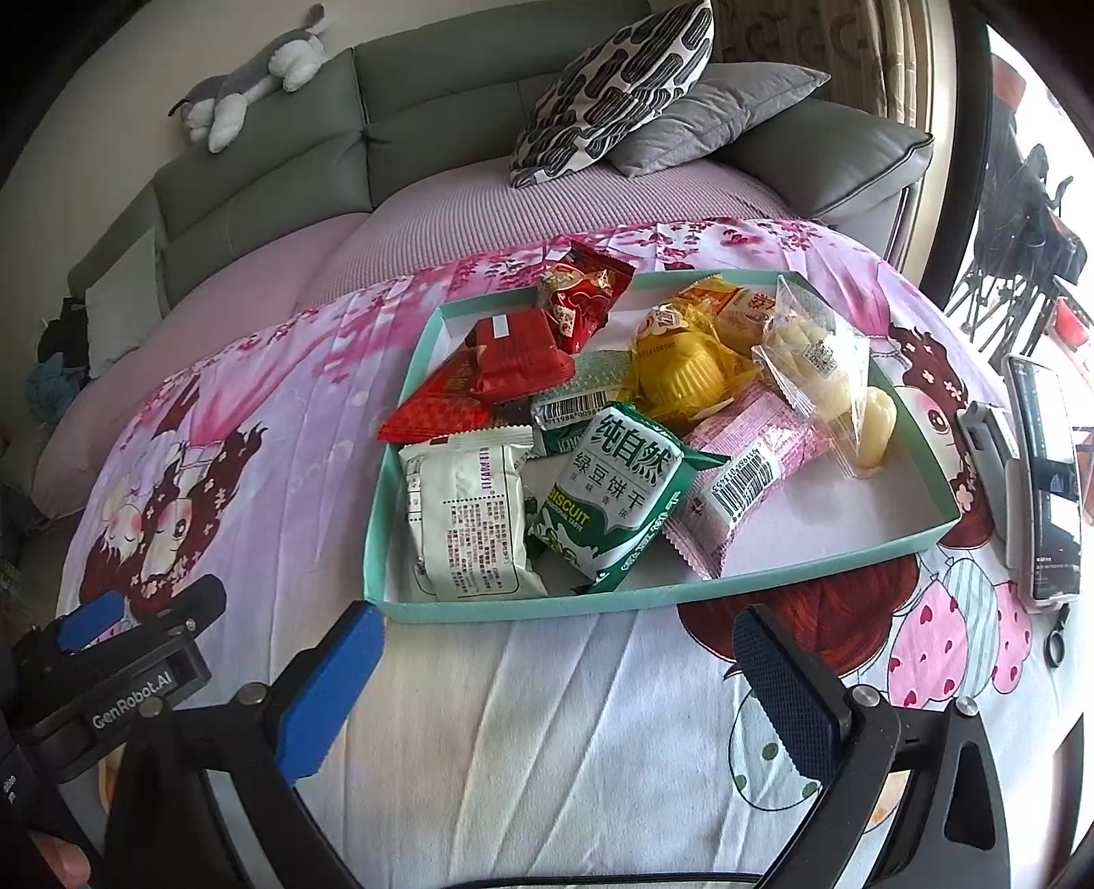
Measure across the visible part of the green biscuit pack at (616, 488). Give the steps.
Actual size ≈ 6.4 cm
Endpoints: (560, 553), (667, 430)
Size in pixels = sqrt((667 - 560)^2 + (553 - 430)^2) = 163 px
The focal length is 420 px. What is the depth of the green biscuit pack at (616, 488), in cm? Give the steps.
Distance = focal length * actual size / size in pixels = 420 * 6.4 / 163 = 16.5 cm
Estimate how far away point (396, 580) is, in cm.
19.0
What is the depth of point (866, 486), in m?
0.185
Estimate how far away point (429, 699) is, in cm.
16.4
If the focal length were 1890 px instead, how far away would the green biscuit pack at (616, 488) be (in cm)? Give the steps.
Distance = focal length * actual size / size in pixels = 1890 * 6.4 / 163 = 74.2 cm
